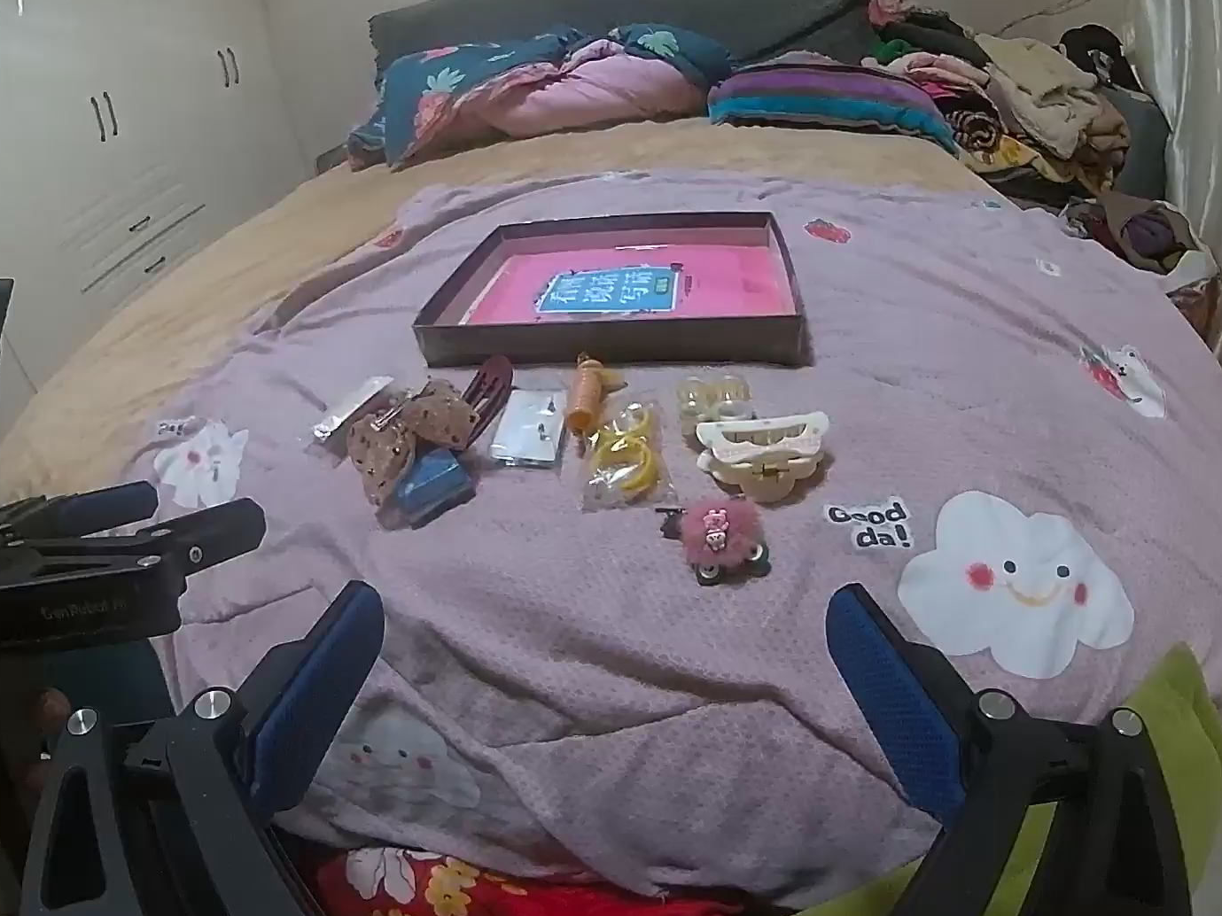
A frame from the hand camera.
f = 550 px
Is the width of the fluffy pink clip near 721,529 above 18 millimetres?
Yes
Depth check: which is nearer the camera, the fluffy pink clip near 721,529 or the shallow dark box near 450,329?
The fluffy pink clip
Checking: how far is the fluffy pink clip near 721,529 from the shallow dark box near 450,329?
27.2 centimetres
